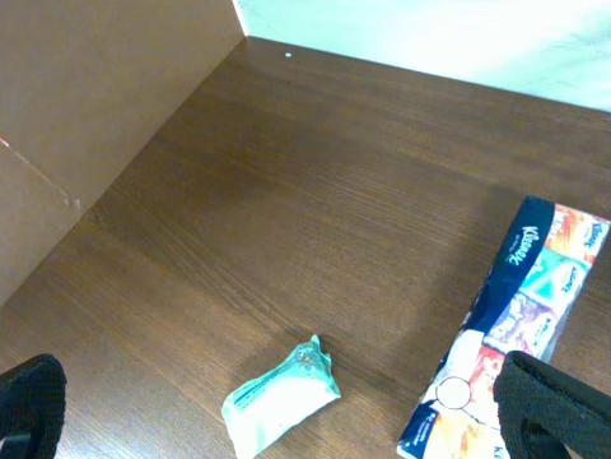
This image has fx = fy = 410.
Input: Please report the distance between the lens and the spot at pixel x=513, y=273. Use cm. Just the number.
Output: 36.5
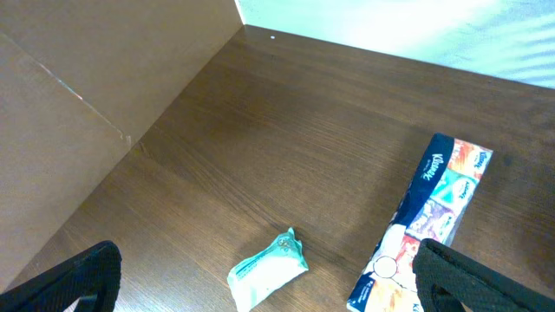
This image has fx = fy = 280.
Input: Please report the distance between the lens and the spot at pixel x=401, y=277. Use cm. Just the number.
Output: 31.2
